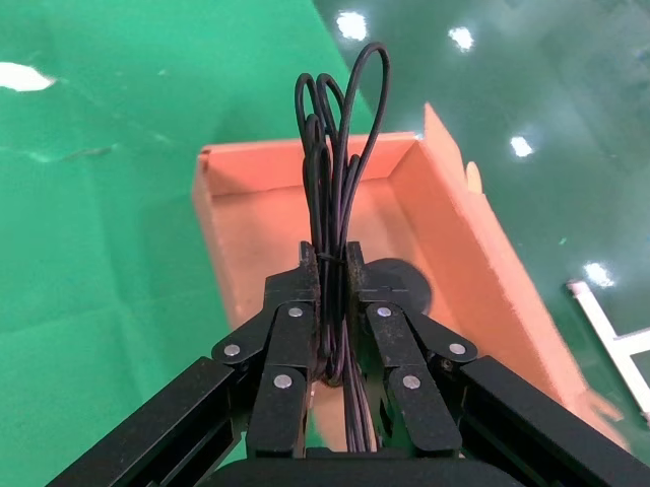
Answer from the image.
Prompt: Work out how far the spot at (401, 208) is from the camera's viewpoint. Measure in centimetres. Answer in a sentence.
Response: The distance from the camera to the spot at (401, 208) is 37.6 centimetres.

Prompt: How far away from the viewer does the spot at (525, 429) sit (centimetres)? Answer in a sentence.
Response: From where the picture was taken, the spot at (525, 429) is about 8.3 centimetres away.

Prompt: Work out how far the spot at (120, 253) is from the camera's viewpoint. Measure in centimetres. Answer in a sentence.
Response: The distance from the camera to the spot at (120, 253) is 26.7 centimetres.

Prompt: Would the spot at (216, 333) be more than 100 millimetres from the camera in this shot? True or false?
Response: true

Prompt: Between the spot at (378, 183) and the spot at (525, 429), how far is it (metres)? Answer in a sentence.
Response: The Euclidean distance from the spot at (525, 429) to the spot at (378, 183) measures 0.308 metres.

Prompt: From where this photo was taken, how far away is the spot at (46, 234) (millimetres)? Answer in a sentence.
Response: The spot at (46, 234) is at a depth of 254 millimetres.

